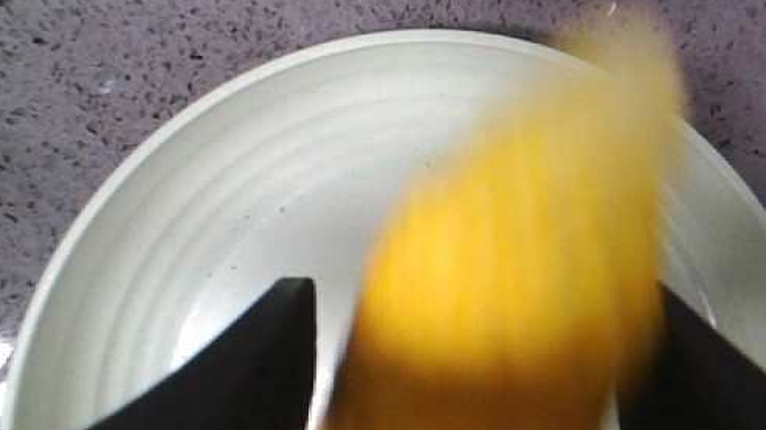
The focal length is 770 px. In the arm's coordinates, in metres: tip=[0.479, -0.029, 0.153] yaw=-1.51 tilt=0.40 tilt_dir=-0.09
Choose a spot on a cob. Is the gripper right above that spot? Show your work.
Cob: pixel (512, 303)
Going straight down, the gripper lands at: (473, 336)
Error right in the image ≈ 0.003 m
Error up in the image ≈ 0.008 m
Image right, in the arm's axes = (cos(yaw), sin(yaw)) = (cos(-1.51), sin(-1.51)) = (0.061, -0.998)
Image up, in the arm's axes = (-sin(yaw), cos(yaw)) = (0.998, 0.061)
Move = error right × image right + error up × image up = 0.003 × (0.061, -0.998) + 0.008 × (0.998, 0.061) = (0.008, -0.003) m
New position = tip + move = (0.479, -0.029) + (0.008, -0.003) = (0.487, -0.032) m
Distance to move = √(0.008² + (-0.003)²) = 0.009 m
Lined up (within 0.02 m)? 0.009 < 0.02, so yes
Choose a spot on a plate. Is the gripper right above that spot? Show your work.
Plate: pixel (275, 179)
Going straight down, the gripper lands at: (473, 336)
Error right in the image ≈ -0.045 m
Error up in the image ≈ 0.022 m
Image right, in the arm's axes = (cos(yaw), sin(yaw)) = (cos(-1.51), sin(-1.51)) = (0.061, -0.998)
Image up, in the arm's axes = (-sin(yaw), cos(yaw)) = (0.998, 0.061)
Move = error right × image right + error up × image up = -0.045 × (0.061, -0.998) + 0.022 × (0.998, 0.061) = (0.019, 0.046) m
New position = tip + move = (0.479, -0.029) + (0.019, 0.046) = (0.498, 0.017) m
Distance to move = √(0.019² + 0.046²) = 0.050 m
Lined up (within 0.02 m)? 0.050 ≥ 0.02, so no
